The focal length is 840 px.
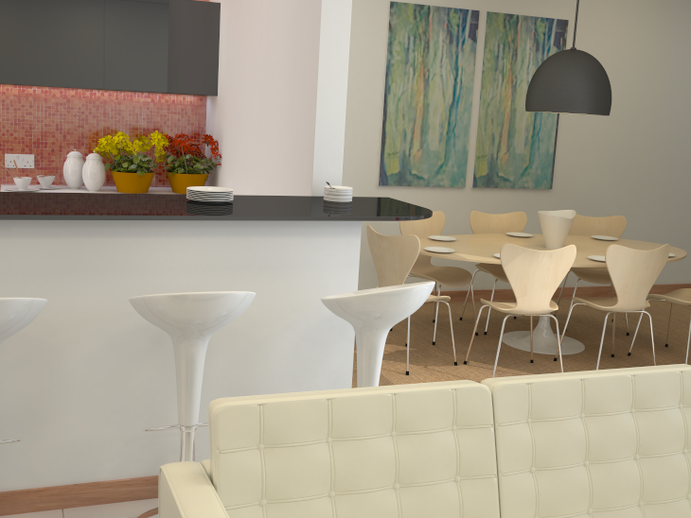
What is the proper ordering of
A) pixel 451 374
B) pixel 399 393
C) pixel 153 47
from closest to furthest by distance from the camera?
pixel 399 393 < pixel 451 374 < pixel 153 47

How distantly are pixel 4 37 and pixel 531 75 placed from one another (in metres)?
4.33

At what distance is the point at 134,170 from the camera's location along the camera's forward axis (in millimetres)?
5843

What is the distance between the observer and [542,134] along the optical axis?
7527 millimetres

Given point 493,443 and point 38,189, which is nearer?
point 493,443

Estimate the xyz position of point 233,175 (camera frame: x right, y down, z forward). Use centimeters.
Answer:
(-76, -57, 566)

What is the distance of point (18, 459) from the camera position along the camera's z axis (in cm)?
329

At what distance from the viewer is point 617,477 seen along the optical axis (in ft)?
8.06

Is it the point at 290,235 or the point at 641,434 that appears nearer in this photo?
the point at 641,434

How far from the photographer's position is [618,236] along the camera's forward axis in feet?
22.9

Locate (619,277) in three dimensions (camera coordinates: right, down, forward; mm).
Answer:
(1756, 117, 5409)

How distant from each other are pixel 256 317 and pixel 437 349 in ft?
8.84

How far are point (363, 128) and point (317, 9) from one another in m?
2.84

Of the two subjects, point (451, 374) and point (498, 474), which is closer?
point (498, 474)

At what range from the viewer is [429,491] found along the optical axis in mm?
2233

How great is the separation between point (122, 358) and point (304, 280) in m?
0.82

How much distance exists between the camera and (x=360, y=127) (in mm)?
6890

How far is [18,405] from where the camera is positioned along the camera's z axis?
128 inches

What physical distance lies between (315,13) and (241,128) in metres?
1.48

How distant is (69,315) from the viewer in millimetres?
3255

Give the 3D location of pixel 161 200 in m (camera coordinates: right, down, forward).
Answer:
(-0.81, -0.26, 3.66)

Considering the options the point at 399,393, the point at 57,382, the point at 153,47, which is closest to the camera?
the point at 399,393

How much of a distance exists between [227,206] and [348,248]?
1.82 feet
